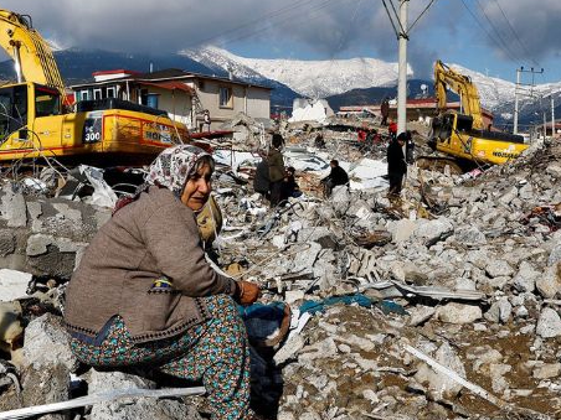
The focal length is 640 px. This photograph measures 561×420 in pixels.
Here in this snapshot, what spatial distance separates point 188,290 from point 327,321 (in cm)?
205

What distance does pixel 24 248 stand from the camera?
4549 mm

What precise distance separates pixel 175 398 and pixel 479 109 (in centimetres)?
1817

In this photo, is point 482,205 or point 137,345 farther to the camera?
point 482,205

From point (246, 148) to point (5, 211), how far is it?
14654mm

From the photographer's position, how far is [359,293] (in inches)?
203

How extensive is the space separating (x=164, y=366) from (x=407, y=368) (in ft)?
5.44

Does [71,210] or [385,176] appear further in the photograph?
[385,176]

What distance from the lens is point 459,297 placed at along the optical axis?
15.5 feet

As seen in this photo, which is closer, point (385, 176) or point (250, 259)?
point (250, 259)

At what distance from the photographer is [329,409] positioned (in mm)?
3597

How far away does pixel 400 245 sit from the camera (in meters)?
6.87

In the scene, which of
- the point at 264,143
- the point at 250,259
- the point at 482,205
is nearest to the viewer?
the point at 250,259

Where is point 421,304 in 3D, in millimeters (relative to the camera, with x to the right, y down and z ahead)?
(1097, 734, 4897)

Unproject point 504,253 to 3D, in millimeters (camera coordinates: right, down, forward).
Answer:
(2187, 425, 6084)

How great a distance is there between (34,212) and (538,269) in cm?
398

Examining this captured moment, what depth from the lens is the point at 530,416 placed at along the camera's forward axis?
10.9ft

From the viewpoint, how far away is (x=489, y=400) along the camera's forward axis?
356cm

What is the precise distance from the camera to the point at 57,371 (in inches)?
117

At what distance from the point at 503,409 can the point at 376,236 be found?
12.8 ft

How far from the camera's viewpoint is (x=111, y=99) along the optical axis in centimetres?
1121

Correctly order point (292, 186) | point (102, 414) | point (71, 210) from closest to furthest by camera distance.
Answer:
point (102, 414) < point (71, 210) < point (292, 186)

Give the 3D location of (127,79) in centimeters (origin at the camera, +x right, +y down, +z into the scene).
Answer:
(-804, -687, 3390)
